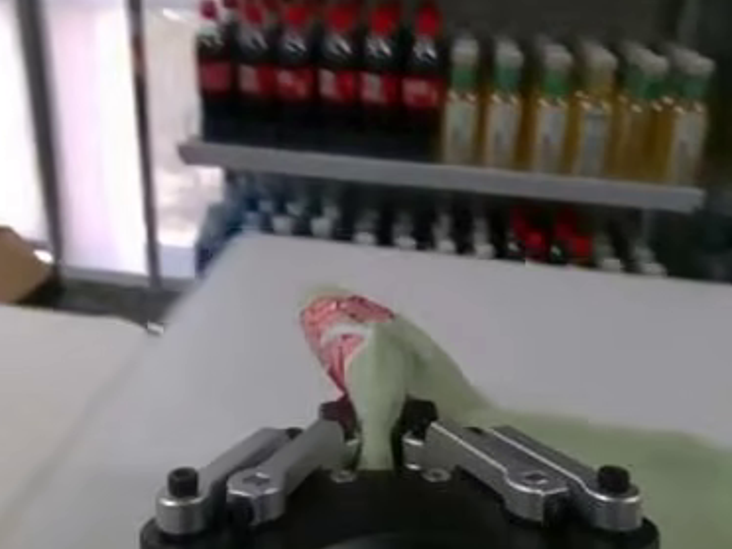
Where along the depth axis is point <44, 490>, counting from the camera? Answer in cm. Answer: ~31.7 centimeters
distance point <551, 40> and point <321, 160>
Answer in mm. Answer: ~456 millimeters
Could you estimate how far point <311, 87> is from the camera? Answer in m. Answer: ~1.073 meters
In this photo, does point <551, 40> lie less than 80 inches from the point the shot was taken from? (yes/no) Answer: yes
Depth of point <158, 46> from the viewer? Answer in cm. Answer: ~153.8 centimeters
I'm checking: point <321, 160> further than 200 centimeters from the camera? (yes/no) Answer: no
